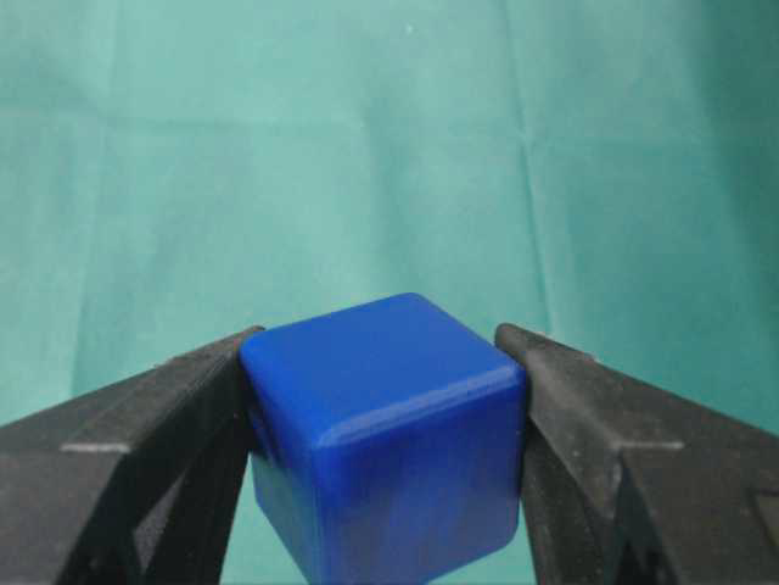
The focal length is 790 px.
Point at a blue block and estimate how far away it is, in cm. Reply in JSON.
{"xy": [387, 417], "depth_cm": 11.7}
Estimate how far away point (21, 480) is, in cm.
8.1
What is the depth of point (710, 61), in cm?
50.3
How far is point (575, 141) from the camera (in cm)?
46.9
